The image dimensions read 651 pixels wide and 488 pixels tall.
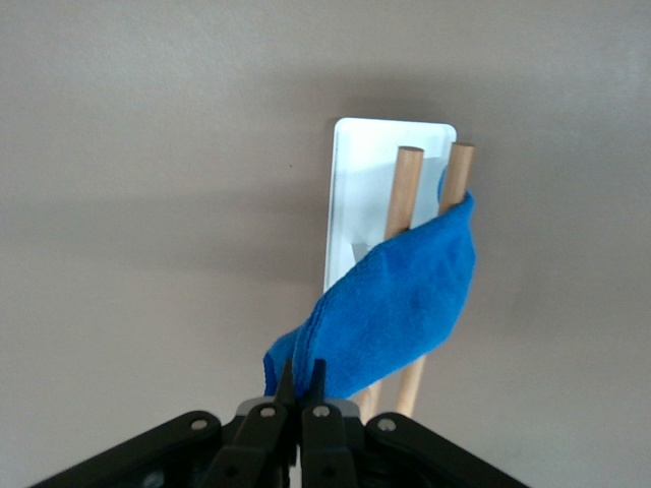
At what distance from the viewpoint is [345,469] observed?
8.7 cm

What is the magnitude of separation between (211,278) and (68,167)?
162mm

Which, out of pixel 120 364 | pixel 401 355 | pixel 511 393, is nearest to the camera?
pixel 401 355

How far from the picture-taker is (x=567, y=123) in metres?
0.354

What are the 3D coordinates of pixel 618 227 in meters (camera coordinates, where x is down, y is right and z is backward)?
(-0.021, 0.293, -0.395)

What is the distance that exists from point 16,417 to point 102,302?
20.2cm

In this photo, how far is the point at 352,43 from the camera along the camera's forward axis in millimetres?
323

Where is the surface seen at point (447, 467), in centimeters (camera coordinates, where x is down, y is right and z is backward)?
(5.2, 2.8, -9.2)

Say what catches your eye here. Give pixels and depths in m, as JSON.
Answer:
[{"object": "cloth", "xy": [392, 305], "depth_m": 0.211}, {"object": "white tray", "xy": [351, 183], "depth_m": 0.362}]

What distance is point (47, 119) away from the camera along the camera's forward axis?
337mm

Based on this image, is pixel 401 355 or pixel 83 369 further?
pixel 83 369

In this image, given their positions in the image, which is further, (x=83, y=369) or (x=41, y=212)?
(x=83, y=369)

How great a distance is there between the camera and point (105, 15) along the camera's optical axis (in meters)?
0.309

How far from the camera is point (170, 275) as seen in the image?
1.309ft

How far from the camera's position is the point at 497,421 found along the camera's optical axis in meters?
0.494

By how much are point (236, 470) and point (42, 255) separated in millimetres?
400

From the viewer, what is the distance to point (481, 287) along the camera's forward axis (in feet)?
1.367

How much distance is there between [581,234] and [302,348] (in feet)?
1.184
